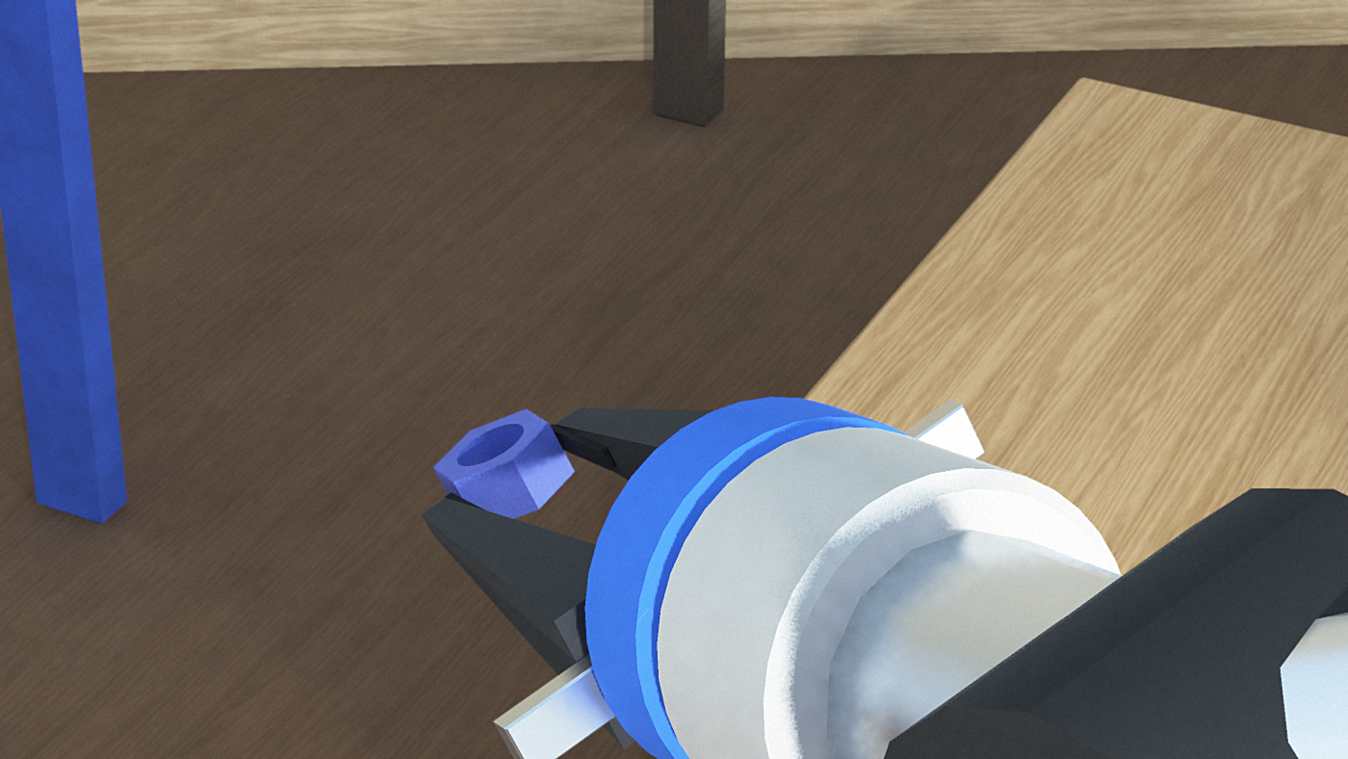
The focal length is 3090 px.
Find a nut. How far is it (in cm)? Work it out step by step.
Pixel: (506, 465)
Endpoints: (457, 494), (557, 441)
Size in the image = sqrt((557 - 457)**2 + (494 - 441)**2) = 113 px
True size ~ 2.6 cm
Distance from the camera = focal length * true size / size in the image = 3090 * 2.6 / 113 = 71.1 cm
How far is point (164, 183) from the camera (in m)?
2.70
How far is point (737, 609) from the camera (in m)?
0.53
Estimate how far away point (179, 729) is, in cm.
206.7
